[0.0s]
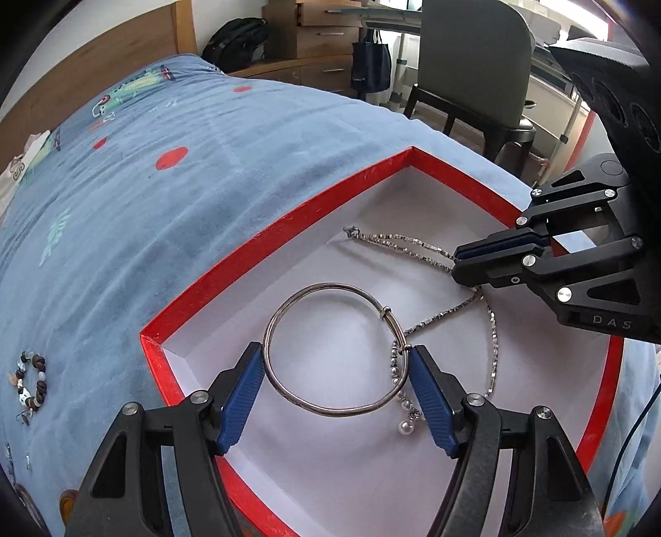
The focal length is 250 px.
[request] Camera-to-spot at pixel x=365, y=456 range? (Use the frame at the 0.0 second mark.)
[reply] ~92 mm
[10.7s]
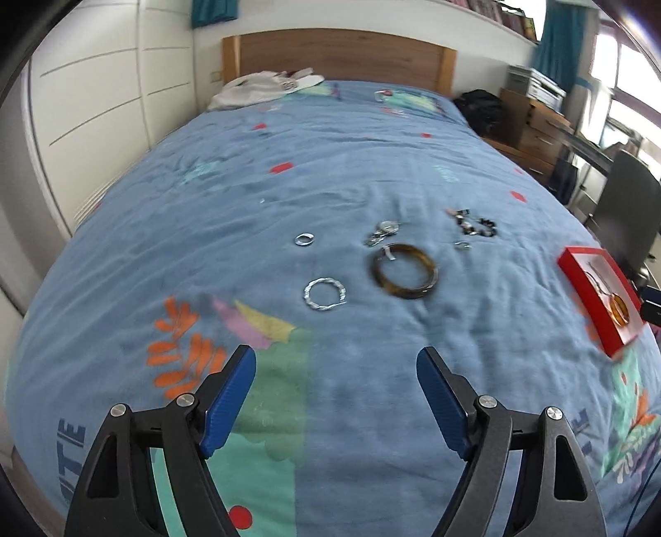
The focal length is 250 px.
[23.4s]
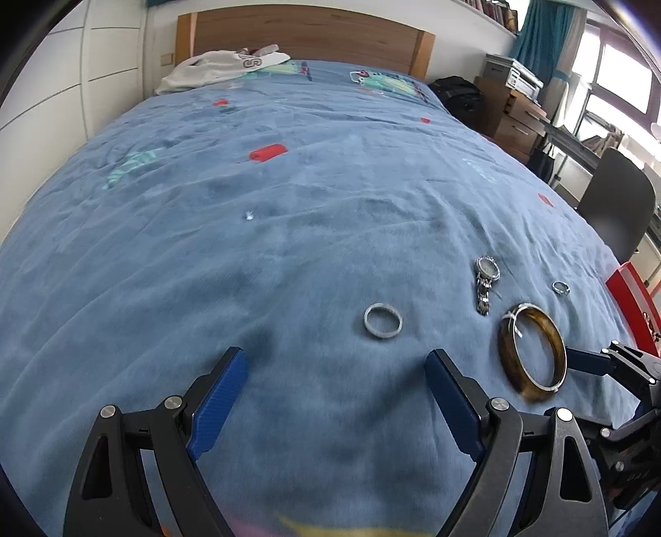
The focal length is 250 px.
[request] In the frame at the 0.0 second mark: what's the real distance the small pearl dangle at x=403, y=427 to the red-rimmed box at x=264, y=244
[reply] ~105 mm
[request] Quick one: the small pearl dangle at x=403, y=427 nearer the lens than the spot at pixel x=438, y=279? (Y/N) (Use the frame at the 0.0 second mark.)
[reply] Y
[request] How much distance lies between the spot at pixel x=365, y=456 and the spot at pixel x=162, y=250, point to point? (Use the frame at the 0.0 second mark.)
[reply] ~171 mm
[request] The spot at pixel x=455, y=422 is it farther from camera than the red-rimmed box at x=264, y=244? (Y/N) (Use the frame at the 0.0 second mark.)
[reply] N
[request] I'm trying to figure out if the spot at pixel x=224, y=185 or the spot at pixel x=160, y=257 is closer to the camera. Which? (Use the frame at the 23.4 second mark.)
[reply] the spot at pixel x=160, y=257
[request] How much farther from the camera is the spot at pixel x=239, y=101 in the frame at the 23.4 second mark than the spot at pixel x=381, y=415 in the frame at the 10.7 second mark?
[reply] 258 mm
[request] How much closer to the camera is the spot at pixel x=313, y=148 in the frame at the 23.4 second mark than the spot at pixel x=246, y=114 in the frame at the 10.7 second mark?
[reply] 531 mm
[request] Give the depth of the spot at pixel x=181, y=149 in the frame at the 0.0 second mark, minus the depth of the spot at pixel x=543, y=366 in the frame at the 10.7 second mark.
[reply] 33 mm
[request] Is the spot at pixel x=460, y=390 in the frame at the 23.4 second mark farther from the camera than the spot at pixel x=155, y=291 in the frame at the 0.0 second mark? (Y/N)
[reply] N
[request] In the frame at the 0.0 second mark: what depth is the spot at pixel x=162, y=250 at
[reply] ~144 mm
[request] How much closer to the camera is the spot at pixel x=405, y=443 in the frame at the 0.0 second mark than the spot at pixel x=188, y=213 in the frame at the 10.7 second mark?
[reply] 234 mm
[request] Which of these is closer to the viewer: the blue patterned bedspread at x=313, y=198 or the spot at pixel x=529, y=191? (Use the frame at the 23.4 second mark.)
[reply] the blue patterned bedspread at x=313, y=198
